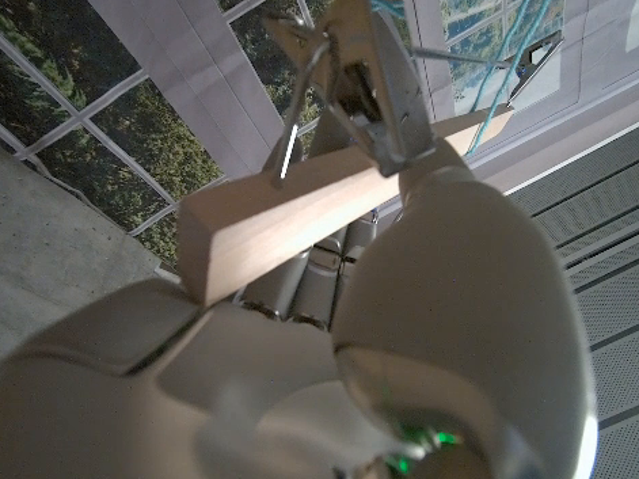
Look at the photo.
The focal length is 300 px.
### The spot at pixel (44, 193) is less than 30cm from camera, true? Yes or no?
no

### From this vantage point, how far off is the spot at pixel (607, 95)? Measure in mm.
Looks like 662mm.

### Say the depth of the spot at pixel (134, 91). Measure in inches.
Close to 21.1in.

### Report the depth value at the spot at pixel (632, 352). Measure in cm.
Approximately 94.9cm.

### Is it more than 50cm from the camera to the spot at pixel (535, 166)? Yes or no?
yes

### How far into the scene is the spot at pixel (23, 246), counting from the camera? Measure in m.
The spot at pixel (23, 246) sits about 0.551m away.

